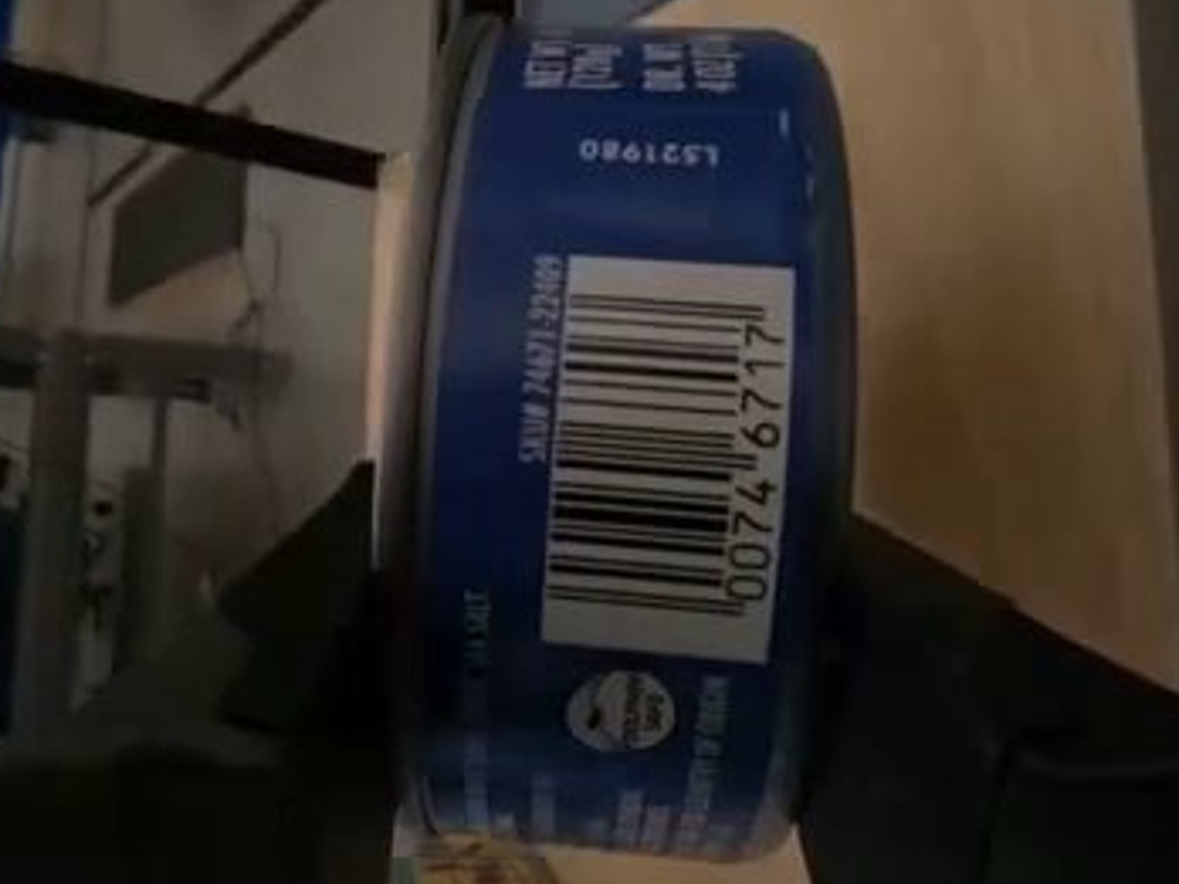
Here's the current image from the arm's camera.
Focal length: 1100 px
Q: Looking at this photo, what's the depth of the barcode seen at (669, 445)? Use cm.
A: 7.6 centimeters.
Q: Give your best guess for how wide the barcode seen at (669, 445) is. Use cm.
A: 1.6 centimeters.
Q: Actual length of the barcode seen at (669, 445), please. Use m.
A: 0.028 meters.
